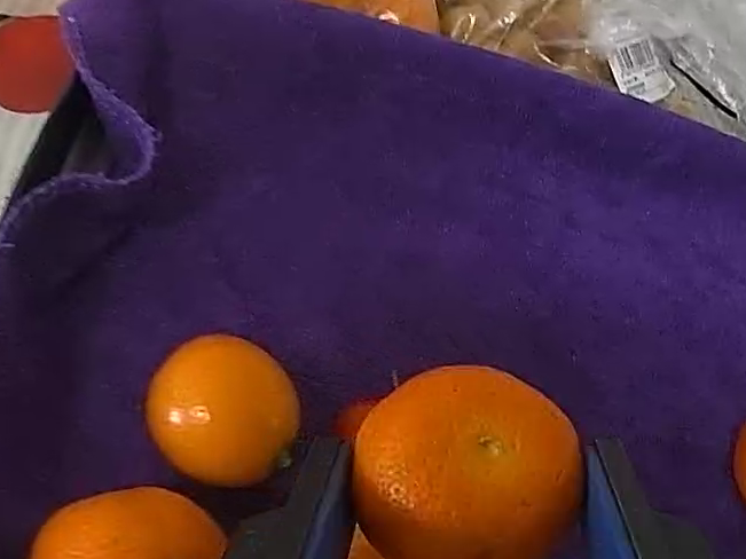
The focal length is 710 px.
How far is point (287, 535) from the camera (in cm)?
8.7
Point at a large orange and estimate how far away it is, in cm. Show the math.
Location: (468, 462)
Opposite edges: (352, 478), (581, 478)
Apparent span = 581 - 352 = 229 px
True span ≈ 3.6 cm
Distance = focal length × true span / apparent span = 710 × 3.6 / 229 = 11.2 cm
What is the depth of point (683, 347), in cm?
23.7
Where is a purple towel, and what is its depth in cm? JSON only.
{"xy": [378, 203], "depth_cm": 21.9}
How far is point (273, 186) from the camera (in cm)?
20.7
